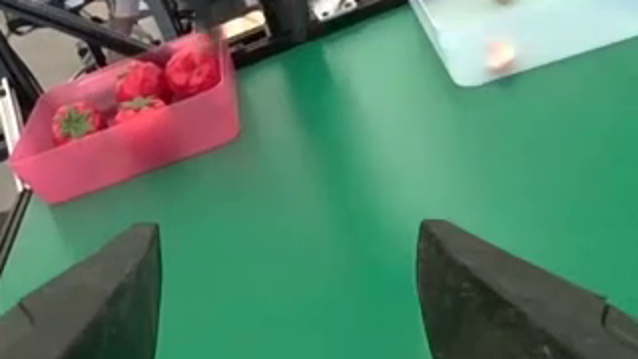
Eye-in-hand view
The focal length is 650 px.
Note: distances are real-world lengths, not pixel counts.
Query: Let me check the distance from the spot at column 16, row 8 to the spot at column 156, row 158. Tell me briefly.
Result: Approximately 278 millimetres.
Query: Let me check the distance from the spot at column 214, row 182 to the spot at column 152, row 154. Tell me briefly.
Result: Approximately 91 millimetres.
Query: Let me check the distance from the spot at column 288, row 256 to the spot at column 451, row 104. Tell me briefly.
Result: Approximately 219 millimetres.
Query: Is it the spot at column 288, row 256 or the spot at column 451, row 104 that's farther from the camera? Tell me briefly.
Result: It would be the spot at column 451, row 104.
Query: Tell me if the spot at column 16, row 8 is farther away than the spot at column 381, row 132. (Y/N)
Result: Y.
